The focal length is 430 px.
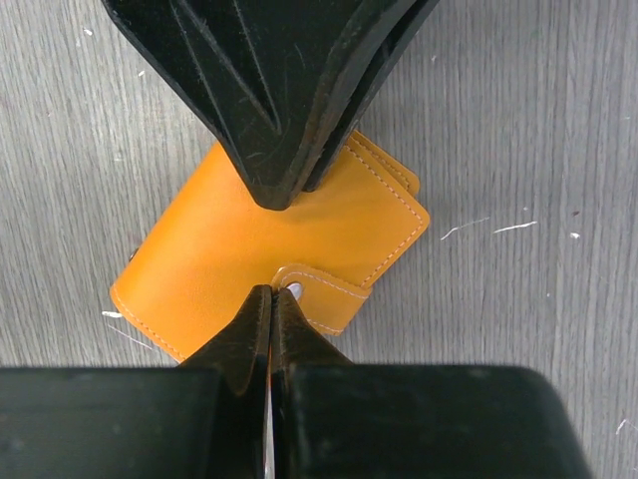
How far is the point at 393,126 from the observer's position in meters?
0.168

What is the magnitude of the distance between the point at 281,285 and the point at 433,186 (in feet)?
0.238

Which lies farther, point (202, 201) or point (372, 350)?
point (372, 350)

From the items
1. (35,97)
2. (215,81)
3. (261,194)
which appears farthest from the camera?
(35,97)

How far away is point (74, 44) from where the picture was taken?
0.151m

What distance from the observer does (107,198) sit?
6.50 inches

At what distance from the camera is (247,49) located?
0.097m

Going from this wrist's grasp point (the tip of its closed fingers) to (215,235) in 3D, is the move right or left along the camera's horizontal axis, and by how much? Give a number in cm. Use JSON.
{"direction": "left", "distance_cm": 1.9}

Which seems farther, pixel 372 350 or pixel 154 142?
pixel 372 350

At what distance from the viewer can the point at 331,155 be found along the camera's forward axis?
0.422ft

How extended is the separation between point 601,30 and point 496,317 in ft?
0.377

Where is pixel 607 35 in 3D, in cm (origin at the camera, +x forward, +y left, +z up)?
(16.7, -10.4, 7.4)

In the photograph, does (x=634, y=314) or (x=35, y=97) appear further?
(x=634, y=314)

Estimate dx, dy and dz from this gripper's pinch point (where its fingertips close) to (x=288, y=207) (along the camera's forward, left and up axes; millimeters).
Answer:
(-10, -7, 30)

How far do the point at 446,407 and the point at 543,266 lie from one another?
17.5cm

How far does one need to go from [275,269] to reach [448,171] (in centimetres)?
7.8

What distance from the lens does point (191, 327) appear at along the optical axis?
0.511 feet

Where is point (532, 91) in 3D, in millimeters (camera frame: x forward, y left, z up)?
(169, -80, 55)

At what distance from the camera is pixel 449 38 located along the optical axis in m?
0.162

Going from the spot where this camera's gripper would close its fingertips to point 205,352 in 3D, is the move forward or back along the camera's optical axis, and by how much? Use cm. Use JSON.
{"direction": "back", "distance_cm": 6.1}

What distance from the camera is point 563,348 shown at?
197 mm

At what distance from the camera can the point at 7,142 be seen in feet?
0.514

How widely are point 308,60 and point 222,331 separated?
6.3cm

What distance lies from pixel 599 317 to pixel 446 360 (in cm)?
6.7

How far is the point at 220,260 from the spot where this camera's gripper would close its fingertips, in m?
0.022

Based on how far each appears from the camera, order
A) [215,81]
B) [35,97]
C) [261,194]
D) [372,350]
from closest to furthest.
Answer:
[215,81], [261,194], [35,97], [372,350]

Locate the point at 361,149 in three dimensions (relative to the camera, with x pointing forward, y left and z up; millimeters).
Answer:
(150, -14, 31)
